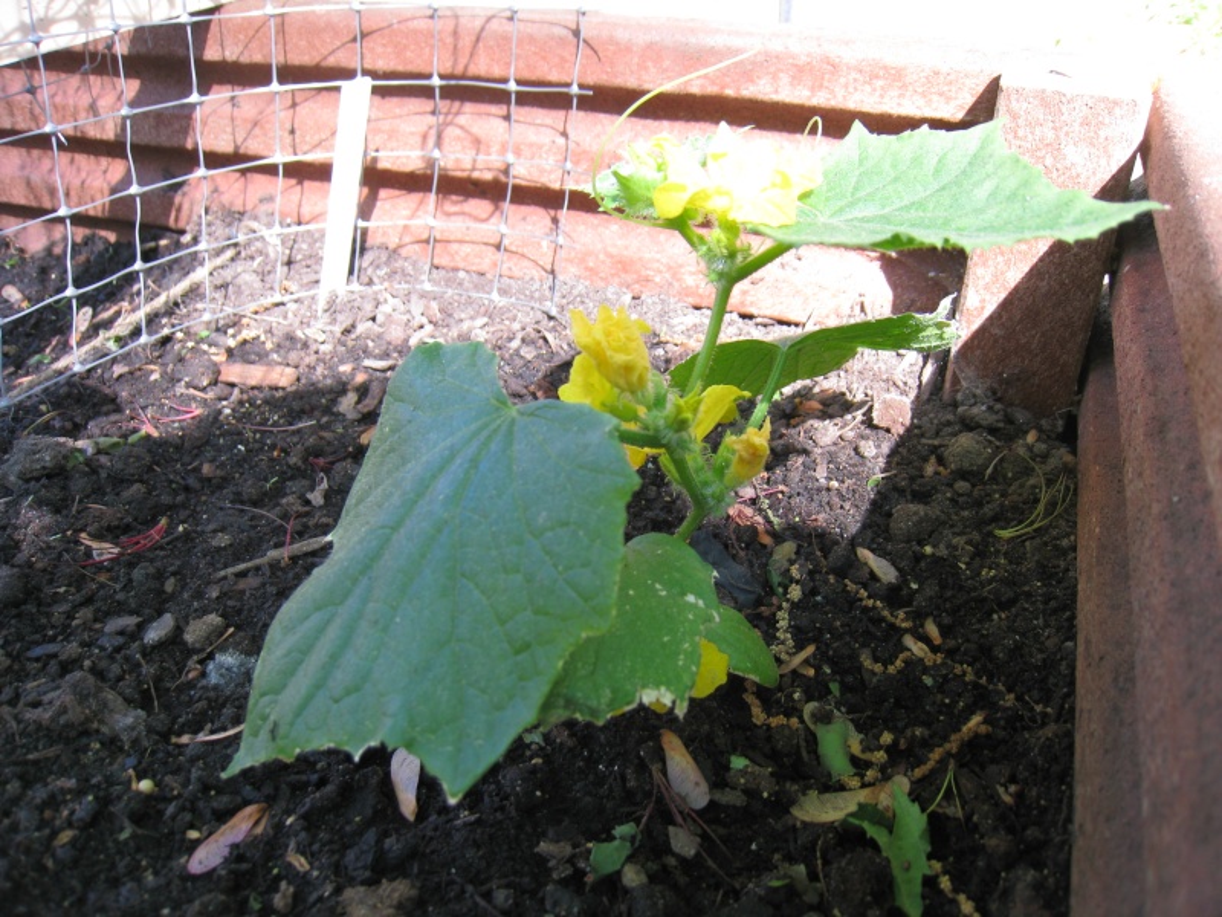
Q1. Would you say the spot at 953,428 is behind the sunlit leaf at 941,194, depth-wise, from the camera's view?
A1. Yes.

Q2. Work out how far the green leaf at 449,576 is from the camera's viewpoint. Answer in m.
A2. Roughly 0.418 metres.

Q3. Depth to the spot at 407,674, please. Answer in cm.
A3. Roughly 41.0 centimetres.

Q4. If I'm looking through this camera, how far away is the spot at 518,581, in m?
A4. Roughly 0.411 metres.

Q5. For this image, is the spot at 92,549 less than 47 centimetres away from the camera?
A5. No.

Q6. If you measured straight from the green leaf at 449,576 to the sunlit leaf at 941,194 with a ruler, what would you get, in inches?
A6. Roughly 8.1 inches.

